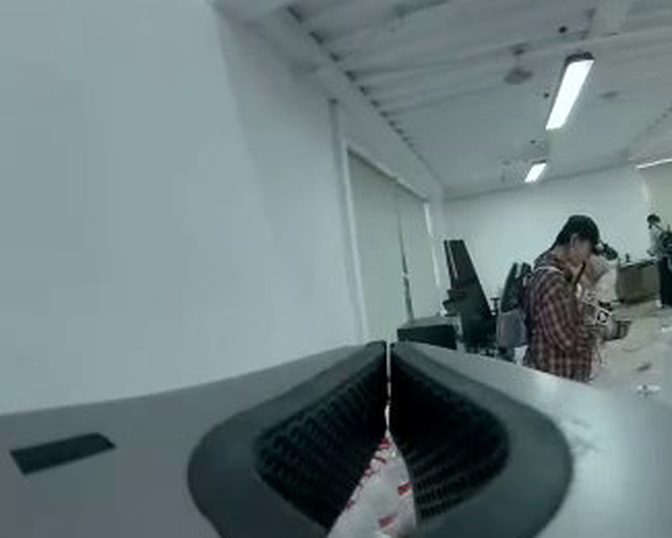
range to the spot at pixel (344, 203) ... 2.00 metres
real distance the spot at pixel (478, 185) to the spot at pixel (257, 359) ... 4.51 metres
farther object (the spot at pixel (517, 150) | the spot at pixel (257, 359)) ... The spot at pixel (517, 150)
